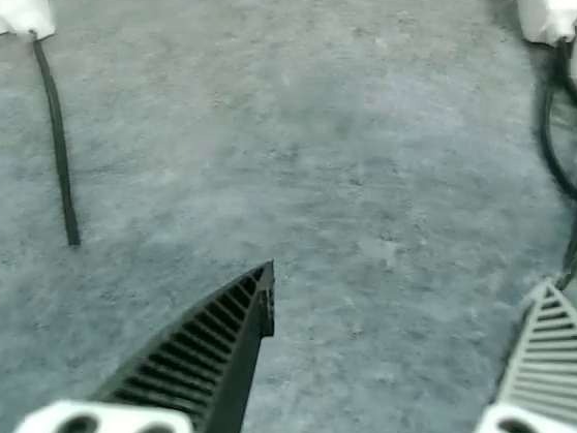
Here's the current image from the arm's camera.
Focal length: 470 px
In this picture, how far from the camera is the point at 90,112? That's 25.0 centimeters.
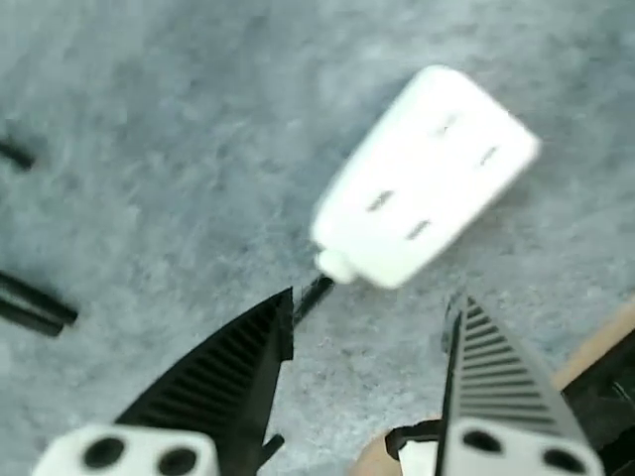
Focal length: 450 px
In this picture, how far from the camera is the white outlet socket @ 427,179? That's 9.9 centimeters.
